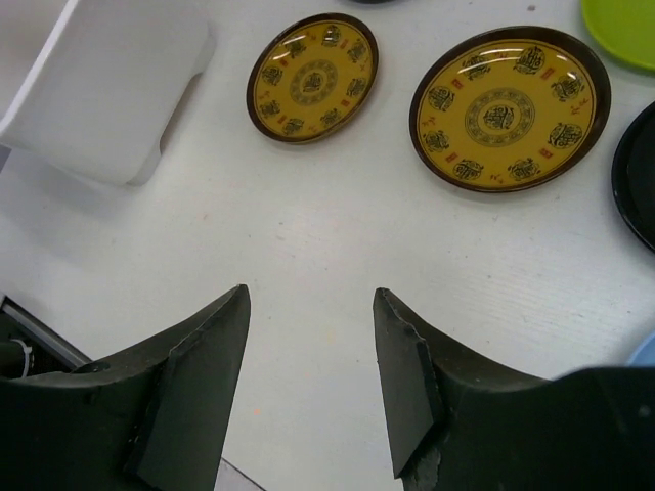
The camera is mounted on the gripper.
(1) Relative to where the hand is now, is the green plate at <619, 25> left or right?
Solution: right
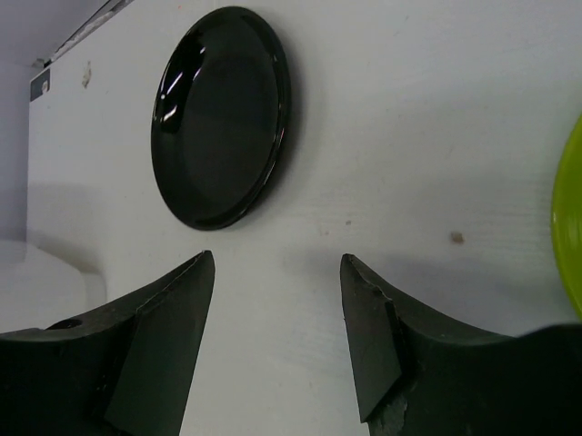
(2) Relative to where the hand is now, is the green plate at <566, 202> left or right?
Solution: right
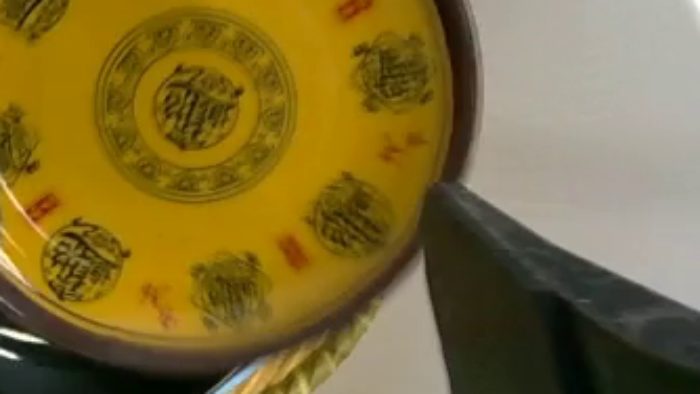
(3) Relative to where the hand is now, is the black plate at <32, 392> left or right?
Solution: left
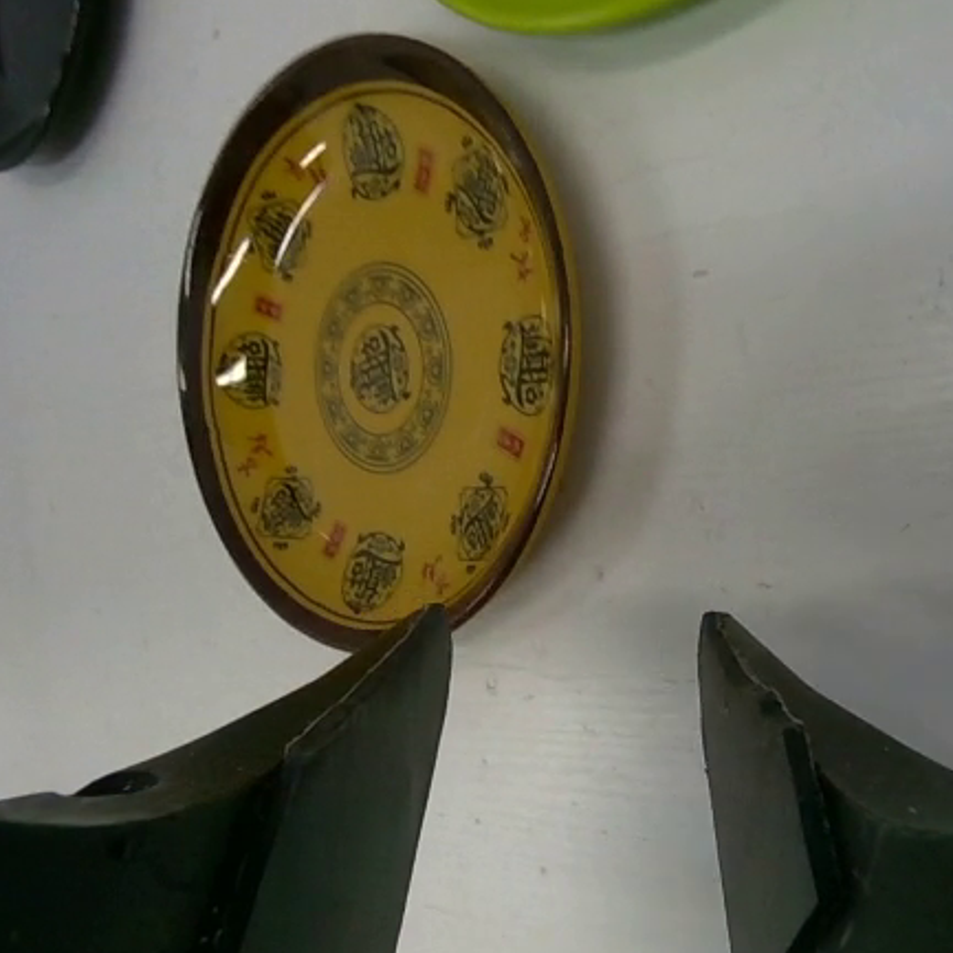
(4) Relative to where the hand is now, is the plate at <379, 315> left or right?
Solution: left
